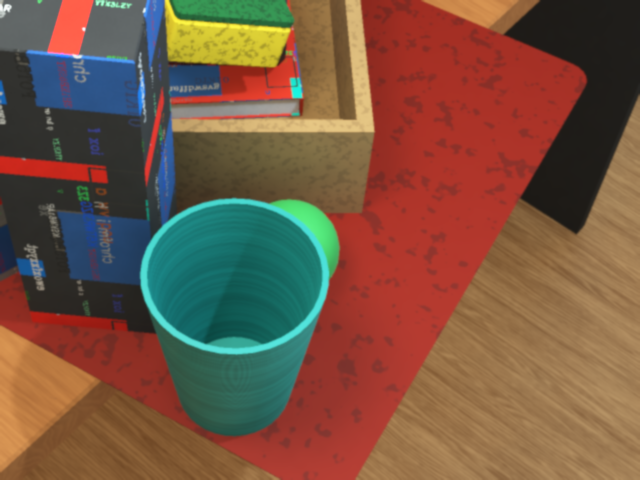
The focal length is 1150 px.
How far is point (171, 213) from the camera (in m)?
0.648
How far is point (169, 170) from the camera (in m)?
0.621
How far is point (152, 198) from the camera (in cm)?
56.5
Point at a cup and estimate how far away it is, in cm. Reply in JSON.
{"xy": [234, 302], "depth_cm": 62.4}
